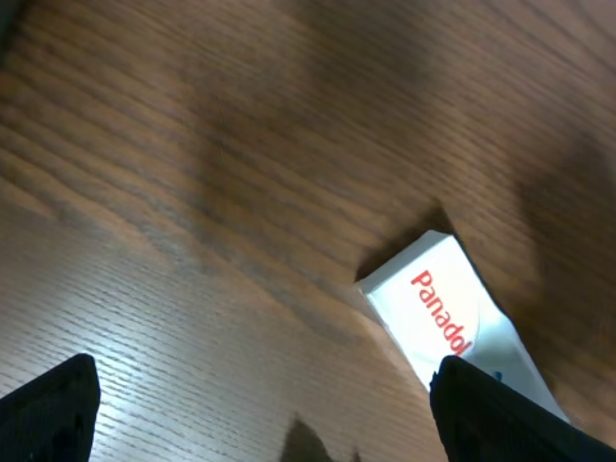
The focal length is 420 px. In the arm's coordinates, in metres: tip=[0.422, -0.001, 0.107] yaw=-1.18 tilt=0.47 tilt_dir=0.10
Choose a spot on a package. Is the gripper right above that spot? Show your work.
Package: pixel (443, 318)
Where the gripper would land: (226, 297)
Error right in the picture ≈ 0.102 m
Error up in the picture ≈ -0.006 m
Picture right, in the arm's axes = (cos(yaw), sin(yaw)) = (cos(-1.18), sin(-1.18)) = (0.381, -0.925)
Picture up, in the arm's axes = (-sin(yaw), cos(yaw)) = (0.925, 0.381)
Move = error right × picture right + error up × picture up = 0.102 × (0.381, -0.925) + (-0.006) × (0.925, 0.381) = (0.033, -0.097) m
New position = tip + move = (0.422, -0.001) + (0.033, -0.097) = (0.455, -0.098) m
Distance to move = √(0.033² + (-0.097)²) = 0.102 m
Lined up (within 0.02 m)? 0.102 ≥ 0.02, so no
